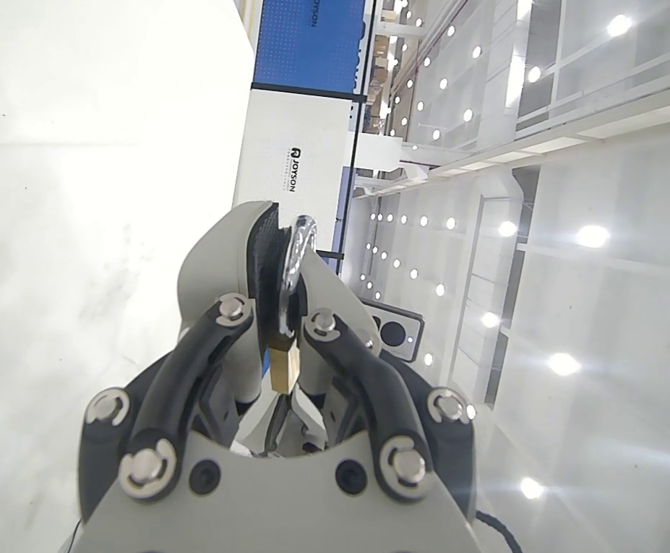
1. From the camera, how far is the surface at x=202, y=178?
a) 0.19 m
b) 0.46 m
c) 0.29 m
b
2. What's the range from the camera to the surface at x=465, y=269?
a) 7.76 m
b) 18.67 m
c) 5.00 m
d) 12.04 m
a
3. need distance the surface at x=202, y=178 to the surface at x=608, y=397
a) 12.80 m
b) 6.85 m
b
